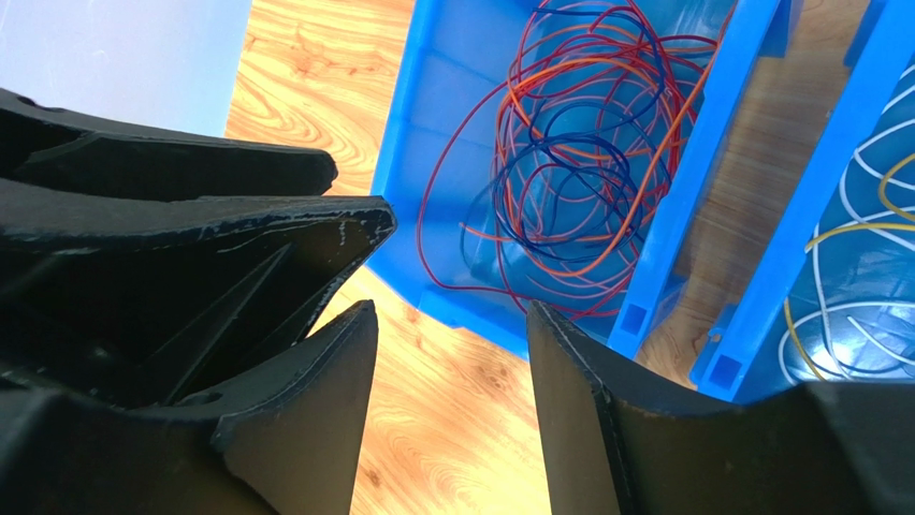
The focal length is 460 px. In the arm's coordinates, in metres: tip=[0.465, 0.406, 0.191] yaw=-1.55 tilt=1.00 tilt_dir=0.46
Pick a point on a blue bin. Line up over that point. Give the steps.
Blue bin: at (465, 31)
Spot straight below the gripper: (600, 279)
Gap right in the picture: about -0.045 m
Gap up in the picture: about 0.134 m
Picture right, in the arm's axes = (cos(yaw), sin(yaw)) = (cos(-1.55), sin(-1.55)) = (0.021, -1.000)
Picture up, in the arm's axes = (-sin(yaw), cos(yaw)) = (1.000, 0.021)
Move = gap right * picture right + gap up * picture up = -0.045 * (0.021, -1.000) + 0.134 * (1.000, 0.021) = (0.133, 0.048) m
New position = tip + move = (0.465, 0.406) + (0.133, 0.048) = (0.598, 0.454) m
Distance to move = sqrt(0.133^2 + 0.048^2) = 0.141 m
Lined up before moving (within 0.02 m)? 0.141 >= 0.02, so no
